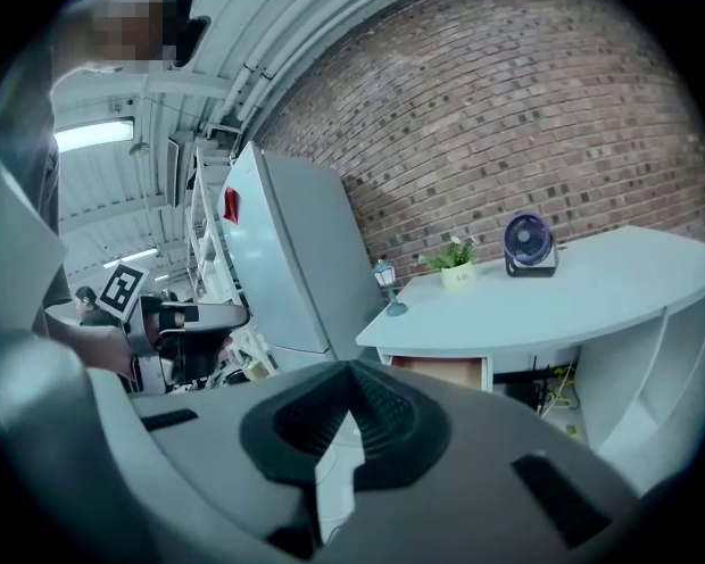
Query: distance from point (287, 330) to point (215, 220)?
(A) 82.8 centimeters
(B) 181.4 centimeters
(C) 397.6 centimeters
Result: A
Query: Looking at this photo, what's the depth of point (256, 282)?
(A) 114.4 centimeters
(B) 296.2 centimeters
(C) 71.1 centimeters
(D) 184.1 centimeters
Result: C
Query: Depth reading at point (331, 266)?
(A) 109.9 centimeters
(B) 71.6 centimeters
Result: B
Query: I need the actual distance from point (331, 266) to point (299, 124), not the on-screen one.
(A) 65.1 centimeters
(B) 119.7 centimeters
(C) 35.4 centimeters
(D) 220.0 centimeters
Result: B
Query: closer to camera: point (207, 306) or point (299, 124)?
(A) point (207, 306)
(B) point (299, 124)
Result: A
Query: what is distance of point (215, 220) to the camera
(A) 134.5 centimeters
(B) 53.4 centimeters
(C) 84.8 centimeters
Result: C
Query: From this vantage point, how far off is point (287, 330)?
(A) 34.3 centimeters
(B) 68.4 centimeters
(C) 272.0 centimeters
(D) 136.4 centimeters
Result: B
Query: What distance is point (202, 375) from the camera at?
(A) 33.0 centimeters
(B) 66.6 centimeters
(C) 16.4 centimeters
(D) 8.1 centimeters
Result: C
